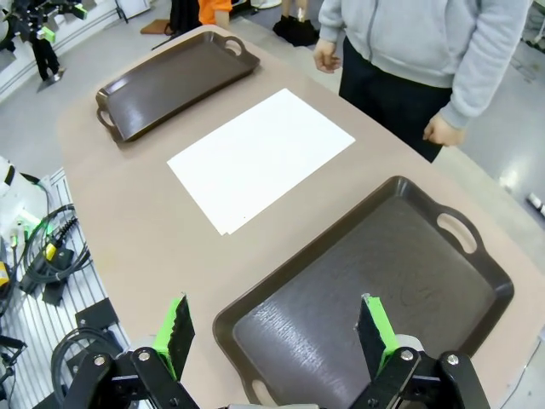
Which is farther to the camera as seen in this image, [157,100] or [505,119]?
[505,119]

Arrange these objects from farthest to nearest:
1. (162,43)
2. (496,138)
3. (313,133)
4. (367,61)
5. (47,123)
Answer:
(162,43), (47,123), (496,138), (367,61), (313,133)

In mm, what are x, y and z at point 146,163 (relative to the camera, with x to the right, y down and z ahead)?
(-259, -101, 588)

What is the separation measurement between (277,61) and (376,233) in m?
0.51

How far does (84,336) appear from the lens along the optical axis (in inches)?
21.27

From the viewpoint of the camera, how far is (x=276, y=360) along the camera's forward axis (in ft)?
1.26

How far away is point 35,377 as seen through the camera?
502mm

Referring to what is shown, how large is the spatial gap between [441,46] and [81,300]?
3.156 ft

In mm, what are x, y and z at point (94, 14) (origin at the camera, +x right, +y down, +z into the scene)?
(-2276, -2520, 2824)

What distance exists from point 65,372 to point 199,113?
665mm

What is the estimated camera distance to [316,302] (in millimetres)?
419

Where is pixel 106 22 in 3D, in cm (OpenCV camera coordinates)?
(-215.8, -244.8, 299.3)

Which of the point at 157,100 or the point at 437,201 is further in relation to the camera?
the point at 157,100

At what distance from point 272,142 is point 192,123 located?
0.19 meters

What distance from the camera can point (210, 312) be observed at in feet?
1.42

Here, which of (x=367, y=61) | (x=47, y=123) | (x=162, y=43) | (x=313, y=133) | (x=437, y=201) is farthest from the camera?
(x=162, y=43)

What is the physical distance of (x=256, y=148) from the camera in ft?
1.88

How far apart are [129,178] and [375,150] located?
487 mm

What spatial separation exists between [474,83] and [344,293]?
19.71 inches

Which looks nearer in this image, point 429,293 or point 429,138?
point 429,293

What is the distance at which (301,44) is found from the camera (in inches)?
85.69

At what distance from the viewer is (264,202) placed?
51.3 centimetres

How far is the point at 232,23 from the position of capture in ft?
8.19
